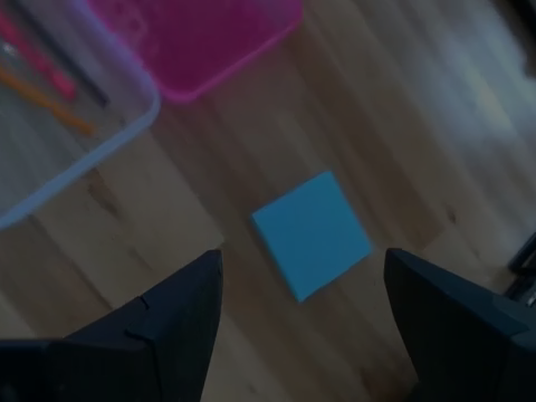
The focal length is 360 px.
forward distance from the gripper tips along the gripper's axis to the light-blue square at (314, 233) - 168 mm
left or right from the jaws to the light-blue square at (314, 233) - Right
